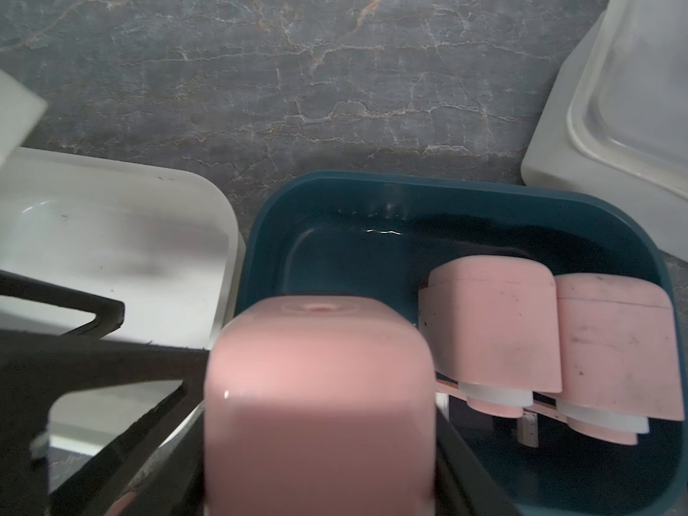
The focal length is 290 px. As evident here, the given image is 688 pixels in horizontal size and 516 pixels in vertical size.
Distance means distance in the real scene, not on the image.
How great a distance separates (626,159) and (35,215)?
1.487 feet

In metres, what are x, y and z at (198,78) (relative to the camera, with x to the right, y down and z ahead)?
(-0.147, -0.169, 0.274)

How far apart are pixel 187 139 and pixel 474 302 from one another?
0.271 m

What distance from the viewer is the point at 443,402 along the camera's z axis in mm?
210

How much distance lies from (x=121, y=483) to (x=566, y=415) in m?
0.204

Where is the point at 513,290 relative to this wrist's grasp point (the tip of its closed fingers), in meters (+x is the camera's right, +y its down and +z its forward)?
(0.096, -0.033, 0.064)

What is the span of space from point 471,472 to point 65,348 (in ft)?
0.355

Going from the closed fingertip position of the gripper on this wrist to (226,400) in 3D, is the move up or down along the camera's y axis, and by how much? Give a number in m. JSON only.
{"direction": "up", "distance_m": 0.018}

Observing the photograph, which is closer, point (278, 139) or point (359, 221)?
point (359, 221)

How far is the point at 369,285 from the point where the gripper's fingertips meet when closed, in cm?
14.6

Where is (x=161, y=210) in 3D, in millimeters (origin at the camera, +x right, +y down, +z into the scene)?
(-156, -38, 233)

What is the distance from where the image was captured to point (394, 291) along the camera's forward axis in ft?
0.774

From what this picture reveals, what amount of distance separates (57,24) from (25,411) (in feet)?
1.397

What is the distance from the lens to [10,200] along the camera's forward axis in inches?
8.75

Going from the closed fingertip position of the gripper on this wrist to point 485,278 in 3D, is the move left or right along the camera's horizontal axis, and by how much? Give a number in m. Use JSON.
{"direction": "right", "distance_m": 0.083}

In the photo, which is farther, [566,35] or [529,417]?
[566,35]

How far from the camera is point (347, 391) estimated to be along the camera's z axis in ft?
0.216

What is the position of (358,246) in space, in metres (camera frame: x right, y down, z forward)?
(0.011, -0.009, 0.242)

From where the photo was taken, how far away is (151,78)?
27.2 centimetres

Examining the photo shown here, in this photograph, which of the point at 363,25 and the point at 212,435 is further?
the point at 363,25

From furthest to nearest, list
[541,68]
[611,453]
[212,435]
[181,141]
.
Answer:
[541,68], [181,141], [611,453], [212,435]

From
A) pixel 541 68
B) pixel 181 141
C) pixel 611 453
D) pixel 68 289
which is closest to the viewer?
pixel 68 289

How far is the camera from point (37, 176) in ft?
0.659

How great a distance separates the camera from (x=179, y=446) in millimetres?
71

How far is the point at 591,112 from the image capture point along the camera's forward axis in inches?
7.51

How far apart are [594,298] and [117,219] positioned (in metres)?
0.342

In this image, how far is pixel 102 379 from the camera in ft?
0.266
